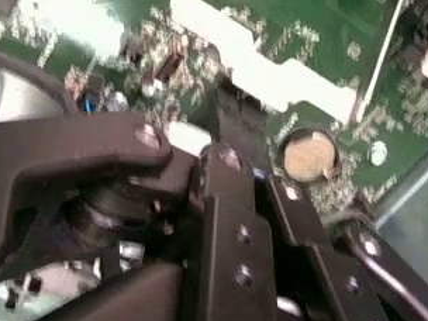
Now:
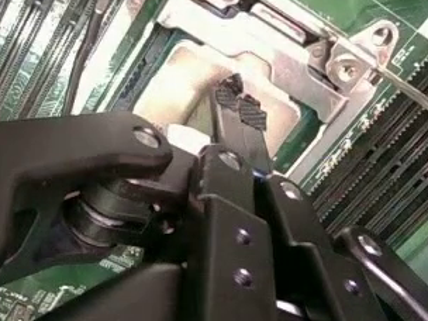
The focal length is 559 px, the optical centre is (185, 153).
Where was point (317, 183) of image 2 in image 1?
out of view
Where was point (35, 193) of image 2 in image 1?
on the gripper
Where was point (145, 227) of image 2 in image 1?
on the gripper
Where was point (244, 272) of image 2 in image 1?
on the gripper
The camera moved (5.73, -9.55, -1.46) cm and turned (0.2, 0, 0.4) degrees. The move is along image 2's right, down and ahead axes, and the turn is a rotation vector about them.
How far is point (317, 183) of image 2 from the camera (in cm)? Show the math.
Match in image 1: out of view, so can't triangulate
Estimated depth ~ 17.8 cm
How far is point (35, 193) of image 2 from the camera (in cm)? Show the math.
Match in image 1: it moves with the camera, so can't triangulate
Estimated depth ~ 9.0 cm
